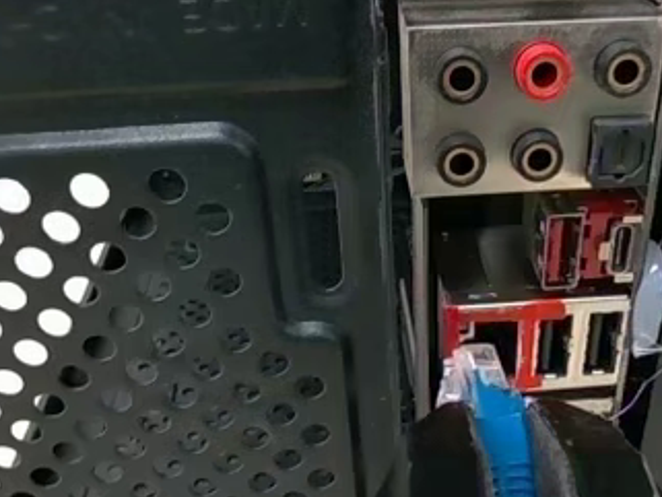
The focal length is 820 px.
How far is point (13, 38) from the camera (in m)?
0.105
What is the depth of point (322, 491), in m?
0.159
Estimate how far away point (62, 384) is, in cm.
13.9
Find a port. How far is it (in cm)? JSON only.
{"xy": [603, 324], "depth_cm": 14.8}
